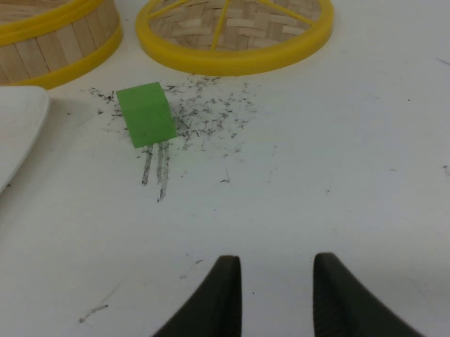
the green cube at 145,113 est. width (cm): 3.6
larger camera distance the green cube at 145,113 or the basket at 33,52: basket
